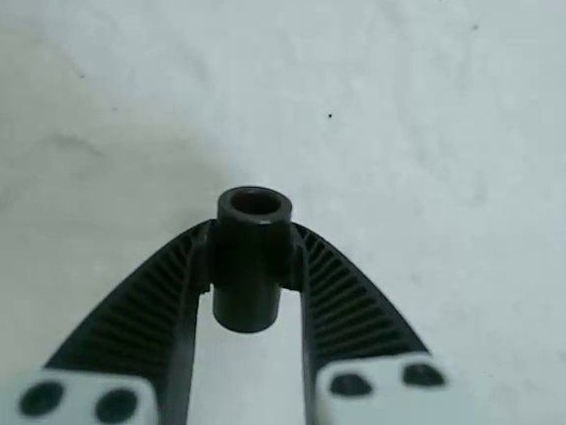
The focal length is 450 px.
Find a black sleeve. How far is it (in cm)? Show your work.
Location: (247, 275)
Edge pixels: (256, 187), (256, 332)
Size in the image = 332 - 187 = 145 px
Physical size ~ 4.2 cm
Depth = focal length * physical size / size in the image = 450 * 4.2 / 145 = 13.0 cm
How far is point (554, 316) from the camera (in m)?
0.158
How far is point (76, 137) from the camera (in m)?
0.141
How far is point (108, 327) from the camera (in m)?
0.089
